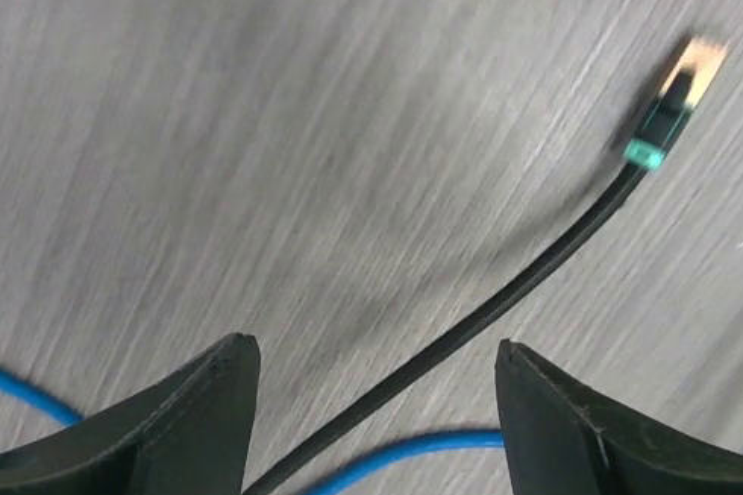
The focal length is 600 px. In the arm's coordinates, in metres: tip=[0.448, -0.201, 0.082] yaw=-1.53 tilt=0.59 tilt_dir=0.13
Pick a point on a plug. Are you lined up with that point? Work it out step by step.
Plug: at (674, 105)
Spot straight below the gripper: (388, 275)
Error right in the image ≈ 0.089 m
Error up in the image ≈ 0.059 m
Image right, in the arm's axes = (cos(yaw), sin(yaw)) = (cos(-1.53), sin(-1.53)) = (0.041, -0.999)
Image up, in the arm's axes = (-sin(yaw), cos(yaw)) = (0.999, 0.041)
Move = error right * image right + error up * image up = 0.089 * (0.041, -0.999) + 0.059 * (0.999, 0.041) = (0.063, -0.086) m
New position = tip + move = (0.448, -0.201) + (0.063, -0.086) = (0.511, -0.287) m
Distance to move = sqrt(0.063^2 + (-0.086)^2) = 0.107 m
Lined up (within 0.02 m)? 0.107 >= 0.02, so no
